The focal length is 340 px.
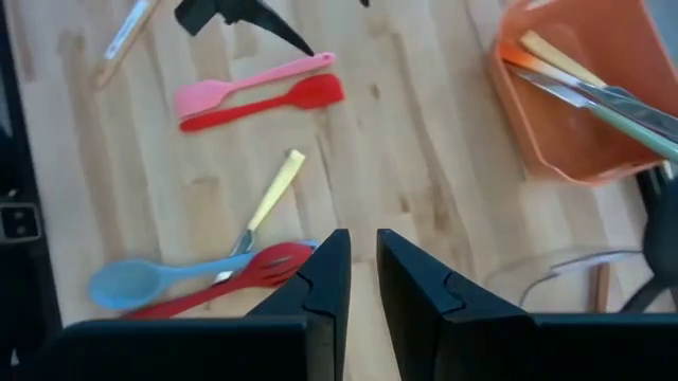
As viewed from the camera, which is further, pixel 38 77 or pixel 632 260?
pixel 38 77

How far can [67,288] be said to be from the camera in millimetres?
428

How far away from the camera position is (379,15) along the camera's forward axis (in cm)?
43.7

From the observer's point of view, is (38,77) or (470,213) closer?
(470,213)

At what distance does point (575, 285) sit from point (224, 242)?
1.386 ft

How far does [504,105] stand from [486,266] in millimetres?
193

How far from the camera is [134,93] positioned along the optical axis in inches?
17.44

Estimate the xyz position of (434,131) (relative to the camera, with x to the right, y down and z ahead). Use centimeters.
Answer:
(11.9, -7.2, 42.4)

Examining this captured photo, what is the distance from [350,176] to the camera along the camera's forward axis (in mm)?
424

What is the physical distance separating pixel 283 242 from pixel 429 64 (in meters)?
0.285

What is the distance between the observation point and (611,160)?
396mm

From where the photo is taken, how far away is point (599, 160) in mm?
403

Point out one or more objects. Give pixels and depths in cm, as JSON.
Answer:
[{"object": "red spatula", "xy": [265, 104], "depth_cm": 43.3}, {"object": "pink spatula", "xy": [254, 82], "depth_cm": 43.6}]

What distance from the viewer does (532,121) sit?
41.6 cm

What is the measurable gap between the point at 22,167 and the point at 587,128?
705 millimetres

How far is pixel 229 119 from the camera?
17.04 inches

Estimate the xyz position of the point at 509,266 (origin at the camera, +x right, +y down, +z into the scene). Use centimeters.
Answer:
(20.3, 9.0, 40.9)
